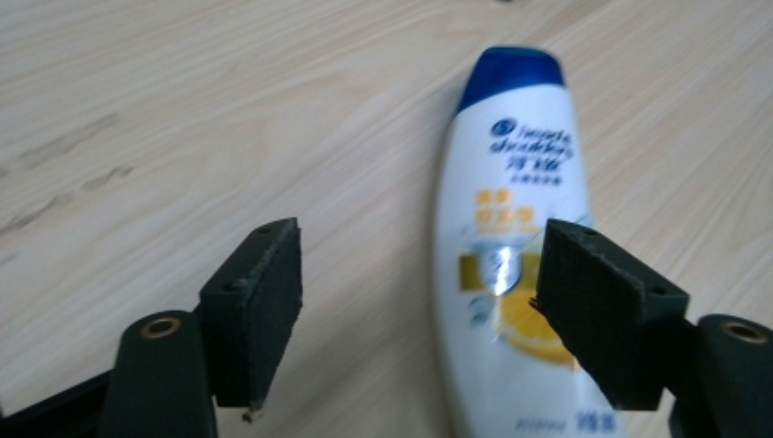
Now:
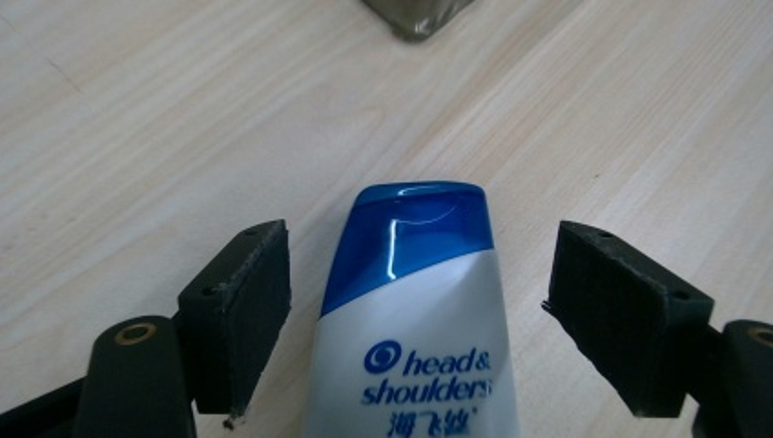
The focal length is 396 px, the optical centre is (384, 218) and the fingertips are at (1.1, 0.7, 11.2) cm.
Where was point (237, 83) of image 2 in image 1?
[385, 3]
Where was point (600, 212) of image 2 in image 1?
[630, 119]
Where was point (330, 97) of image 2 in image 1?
[447, 22]
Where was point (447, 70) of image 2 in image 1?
[526, 20]
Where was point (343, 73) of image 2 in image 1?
[455, 11]
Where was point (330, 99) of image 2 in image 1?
[447, 23]
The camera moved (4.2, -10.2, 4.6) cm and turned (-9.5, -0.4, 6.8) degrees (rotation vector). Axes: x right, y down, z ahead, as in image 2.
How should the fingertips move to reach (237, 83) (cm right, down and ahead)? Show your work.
In image 1: (385, 3)
Lens distortion: small
Without the rotation = (385, 3) rotated by (9.5, 0.4, -6.8) degrees = (355, -90)
Disparity in y = -90 - 83 = -173 px
Pixels from centre = -90 - 218 = -308 px
Depth = (focal length * move down - pixels from centre * move ahead) / disparity = (396 * (-10.2) - (-308) * 4.6) / (-173) = (-4039.2 - (-1416.8)) / (-173) = -2622.4 / (-173) = 15.2 cm
Right of the camera = (x - centre x) * depth / focal length = (237 - 384) * 15.2 / 396 = -5.6 cm
Down from the camera = (y - centre y) * depth / focal length = (83 - 218) * 15.2 / 396 = -5.2 cm
Offset = (right, down, depth) - fingertips = (-5.6, -5.2, 15.2) - (1.1, 0.7, 11.2) = (-6.7, -5.9, 4.0) cm
Is that point where the fingertips would close? no
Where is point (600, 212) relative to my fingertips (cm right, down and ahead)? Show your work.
In image 1: (630, 119)
Lens distortion: small
Without the rotation = (630, 119) rotated by (9.5, 0.4, -6.8) degrees = (632, 14)
Disparity in y = 14 - 212 = -198 px
Pixels from centre = 14 - 218 = -204 px
Depth = (focal length * move down - pixels from centre * move ahead) / disparity = (396 * (-10.2) - (-204) * 4.6) / (-198) = (-4039.2 - (-938.4)) / (-198) = -3100.8 / (-198) = 15.7 cm
Right of the camera = (x - centre x) * depth / focal length = (600 - 384) * 15.7 / 396 = 8.6 cm
Down from the camera = (y - centre y) * depth / focal length = (212 - 218) * 15.7 / 396 = -0.2 cm
Offset = (right, down, depth) - fingertips = (8.6, -0.2, 15.7) - (1.1, 0.7, 11.2) = (7.5, -0.9, 4.5) cm
Is that point where the fingertips would close? no
